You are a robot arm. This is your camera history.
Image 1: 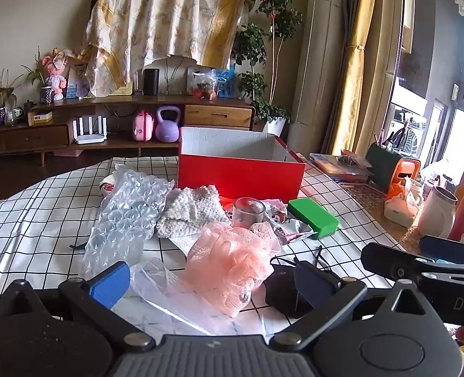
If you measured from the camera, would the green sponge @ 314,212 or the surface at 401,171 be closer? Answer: the green sponge @ 314,212
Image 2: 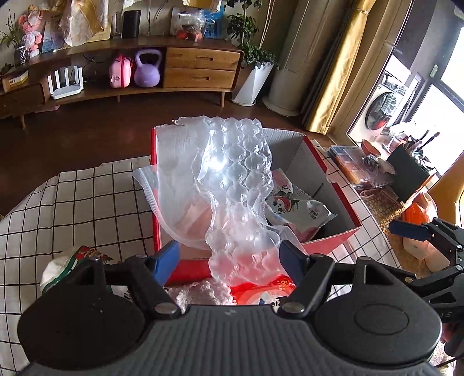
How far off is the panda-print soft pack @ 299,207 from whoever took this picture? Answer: approximately 0.306 m
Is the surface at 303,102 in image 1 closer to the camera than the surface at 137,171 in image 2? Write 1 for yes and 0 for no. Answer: 0
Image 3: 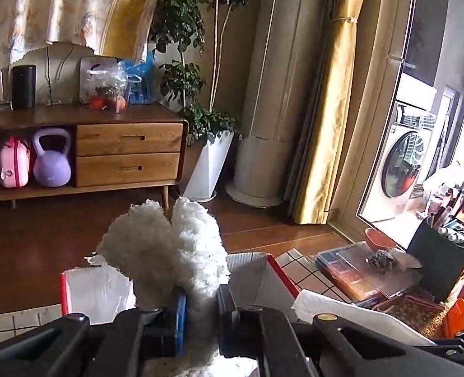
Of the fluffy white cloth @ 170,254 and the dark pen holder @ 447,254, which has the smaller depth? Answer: the fluffy white cloth
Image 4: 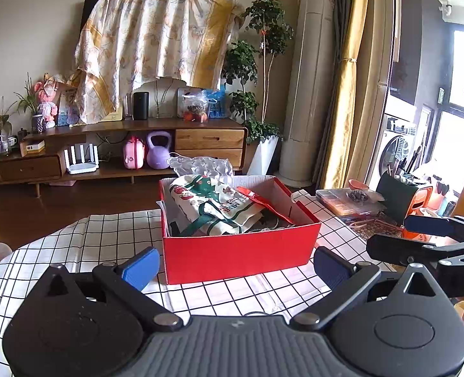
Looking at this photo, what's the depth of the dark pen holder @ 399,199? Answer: approximately 0.578 m
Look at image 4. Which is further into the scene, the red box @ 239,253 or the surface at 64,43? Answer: the surface at 64,43
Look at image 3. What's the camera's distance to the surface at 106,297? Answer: approximately 0.377 m
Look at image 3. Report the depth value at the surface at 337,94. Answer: approximately 1.586 m
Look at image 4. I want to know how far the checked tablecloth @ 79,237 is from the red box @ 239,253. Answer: approximately 0.356 m
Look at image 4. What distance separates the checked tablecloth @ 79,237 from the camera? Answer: approximately 0.445 m
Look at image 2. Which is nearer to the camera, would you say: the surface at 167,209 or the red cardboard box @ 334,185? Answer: the surface at 167,209
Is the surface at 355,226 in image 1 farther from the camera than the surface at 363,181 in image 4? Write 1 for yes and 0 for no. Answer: 0
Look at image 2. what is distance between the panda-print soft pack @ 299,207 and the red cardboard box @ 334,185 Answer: approximately 0.076 m
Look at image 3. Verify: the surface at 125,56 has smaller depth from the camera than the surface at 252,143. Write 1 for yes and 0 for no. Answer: 1
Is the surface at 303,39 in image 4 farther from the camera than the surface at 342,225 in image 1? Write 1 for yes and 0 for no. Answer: 1
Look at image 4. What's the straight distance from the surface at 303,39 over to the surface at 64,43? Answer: approximately 1.829 m
